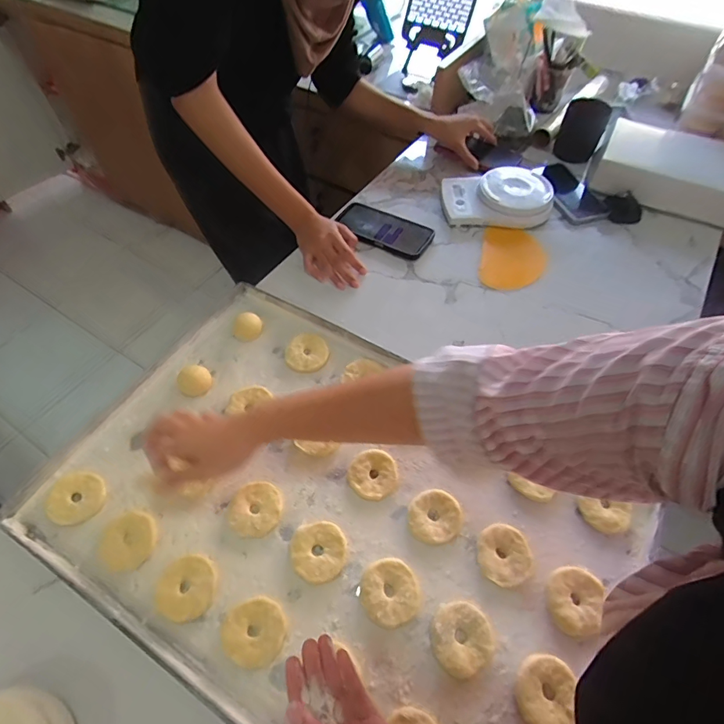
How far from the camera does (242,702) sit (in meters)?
0.38

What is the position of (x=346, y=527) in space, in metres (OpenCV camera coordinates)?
(-0.017, 0.182, 0.465)

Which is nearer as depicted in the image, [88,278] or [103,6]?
[103,6]

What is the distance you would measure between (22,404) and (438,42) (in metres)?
1.69

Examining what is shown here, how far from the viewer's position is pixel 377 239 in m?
0.72

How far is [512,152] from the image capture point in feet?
2.82

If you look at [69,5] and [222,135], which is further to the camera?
[69,5]

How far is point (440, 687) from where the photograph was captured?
38.6cm

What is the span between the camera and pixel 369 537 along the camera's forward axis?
461mm

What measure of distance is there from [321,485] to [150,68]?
790 mm

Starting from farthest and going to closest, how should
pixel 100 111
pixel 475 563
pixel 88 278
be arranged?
1. pixel 88 278
2. pixel 100 111
3. pixel 475 563

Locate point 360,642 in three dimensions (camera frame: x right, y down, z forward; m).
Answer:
(-0.001, 0.269, 0.407)

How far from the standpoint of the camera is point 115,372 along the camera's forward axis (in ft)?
4.91

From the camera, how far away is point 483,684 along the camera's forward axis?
15.23 inches

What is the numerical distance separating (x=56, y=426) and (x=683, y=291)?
1706 millimetres

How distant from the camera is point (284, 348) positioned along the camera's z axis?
0.59 meters

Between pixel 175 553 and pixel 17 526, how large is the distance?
178mm

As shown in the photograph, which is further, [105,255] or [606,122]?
[105,255]

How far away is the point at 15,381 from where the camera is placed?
4.929 ft

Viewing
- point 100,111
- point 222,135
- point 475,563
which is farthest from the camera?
point 100,111

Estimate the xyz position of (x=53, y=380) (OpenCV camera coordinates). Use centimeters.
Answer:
(-109.7, 6.5, 150.8)

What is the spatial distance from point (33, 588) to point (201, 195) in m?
0.78

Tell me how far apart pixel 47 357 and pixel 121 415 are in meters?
1.34
